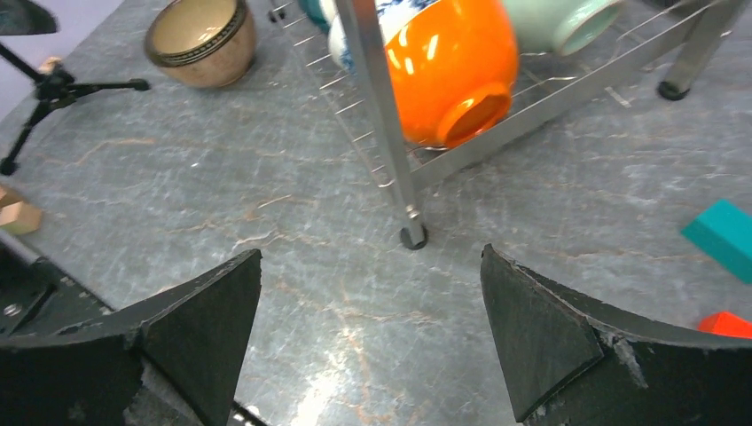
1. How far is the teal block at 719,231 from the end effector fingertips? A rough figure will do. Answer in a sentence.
The teal block at 719,231 is located 10in from the end effector's fingertips.
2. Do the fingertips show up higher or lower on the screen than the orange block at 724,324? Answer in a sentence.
In the camera image, the fingertips appear higher than the orange block at 724,324.
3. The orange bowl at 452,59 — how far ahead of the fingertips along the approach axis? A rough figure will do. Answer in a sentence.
Depth-wise, along the approach, the orange bowl at 452,59 lies in front of the fingers by 5in.
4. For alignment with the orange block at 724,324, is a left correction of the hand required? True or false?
False
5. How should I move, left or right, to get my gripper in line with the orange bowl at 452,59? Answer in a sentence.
The lateral correction needed for the orange bowl at 452,59 is to the right.
